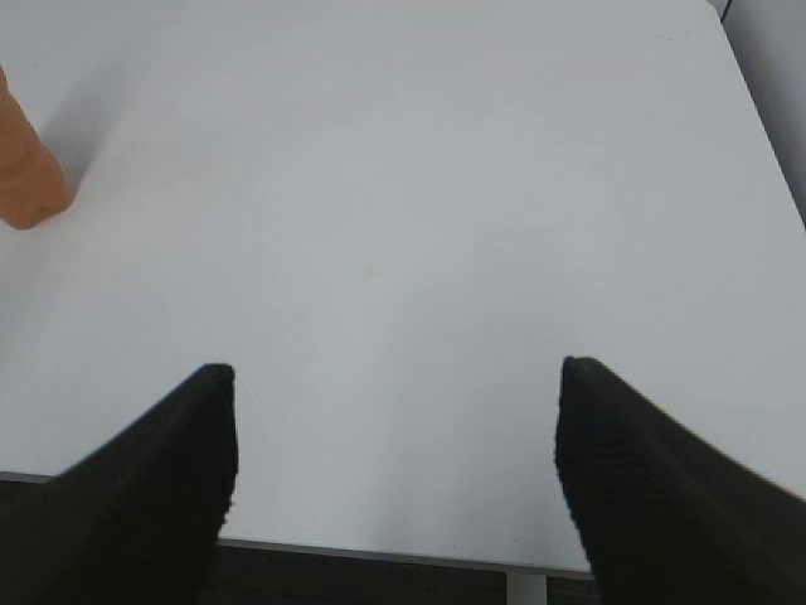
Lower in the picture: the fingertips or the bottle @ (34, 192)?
the fingertips
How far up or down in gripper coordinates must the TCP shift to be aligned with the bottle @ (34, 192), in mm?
down: 43 millimeters
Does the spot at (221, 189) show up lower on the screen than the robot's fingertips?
no
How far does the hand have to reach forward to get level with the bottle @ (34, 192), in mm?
298 millimeters
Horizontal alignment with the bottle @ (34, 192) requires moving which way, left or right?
left
